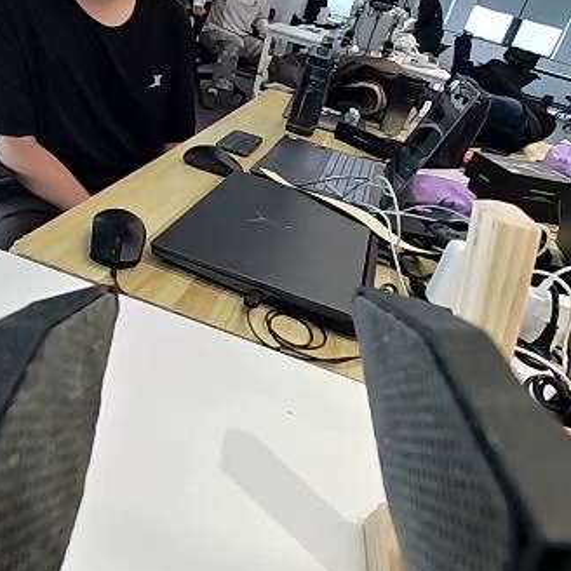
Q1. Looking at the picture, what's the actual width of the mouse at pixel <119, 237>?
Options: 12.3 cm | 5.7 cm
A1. 5.7 cm

